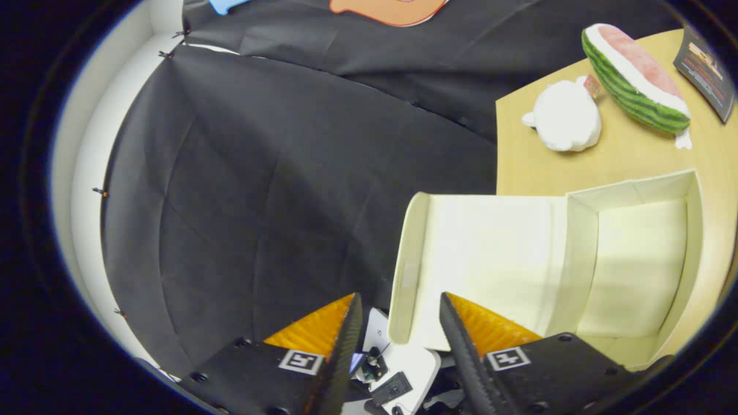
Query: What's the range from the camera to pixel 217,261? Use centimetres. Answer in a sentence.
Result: The depth is 71.3 centimeters.
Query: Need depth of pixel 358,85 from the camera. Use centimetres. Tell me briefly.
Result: Somewhere near 77.8 centimeters.
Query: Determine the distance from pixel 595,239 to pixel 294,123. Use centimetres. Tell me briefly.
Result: Straight line: 90.7 centimeters.
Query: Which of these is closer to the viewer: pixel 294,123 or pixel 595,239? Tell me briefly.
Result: Should be pixel 595,239.
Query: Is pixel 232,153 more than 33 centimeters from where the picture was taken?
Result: yes
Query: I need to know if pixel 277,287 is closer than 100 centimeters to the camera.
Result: yes
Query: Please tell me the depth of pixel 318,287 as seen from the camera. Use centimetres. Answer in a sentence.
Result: It's roughly 83.6 centimeters from the lens.
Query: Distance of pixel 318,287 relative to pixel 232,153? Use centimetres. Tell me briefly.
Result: Roughly 63.4 centimeters in a straight line.
